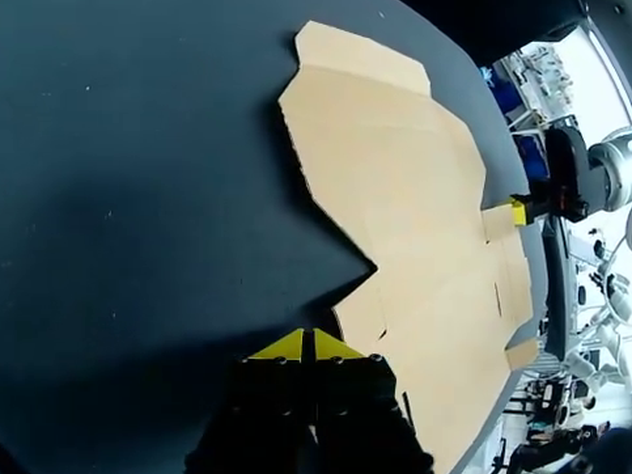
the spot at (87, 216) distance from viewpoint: 3.1 inches
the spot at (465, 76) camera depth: 16.5 inches
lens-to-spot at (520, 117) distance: 116.9 inches
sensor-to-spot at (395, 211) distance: 6.8 inches
